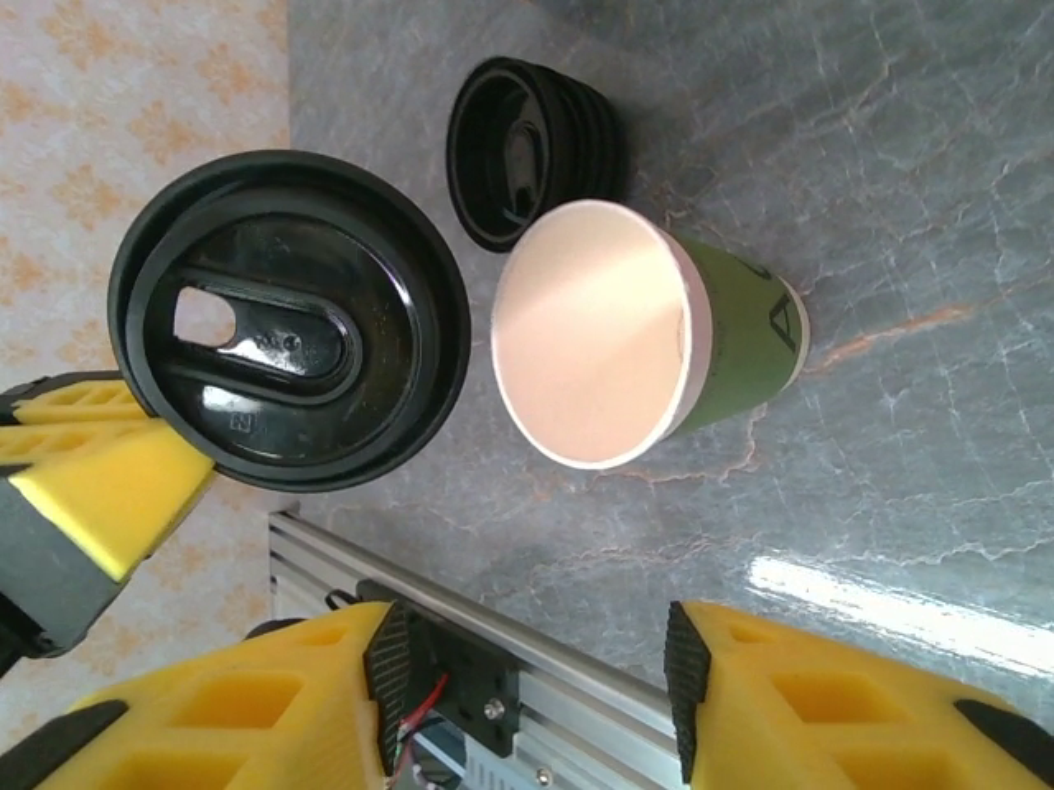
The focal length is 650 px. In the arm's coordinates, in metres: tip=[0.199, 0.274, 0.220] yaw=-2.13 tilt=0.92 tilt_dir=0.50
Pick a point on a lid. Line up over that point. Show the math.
Lid: pixel (289, 321)
Going straight down, the gripper lands at: (965, 465)
Offset right in the picture ≈ -0.087 m
Offset up in the picture ≈ 0.048 m
Picture right, in the arm's axes = (cos(yaw), sin(yaw)) = (cos(-2.13), sin(-2.13)) = (-0.531, -0.848)
Picture up, in the arm's axes = (-sin(yaw), cos(yaw)) = (0.848, -0.531)
Move = offset right × picture right + offset up × picture up = -0.087 × (-0.531, -0.848) + 0.048 × (0.848, -0.531) = (0.087, 0.048) m
New position = tip + move = (0.199, 0.274) + (0.087, 0.048) = (0.286, 0.322) m
Distance to move = √(0.087² + 0.048²) = 0.099 m
Lined up to begin with (within 0.02 m)? 0.099 ≥ 0.02, so no
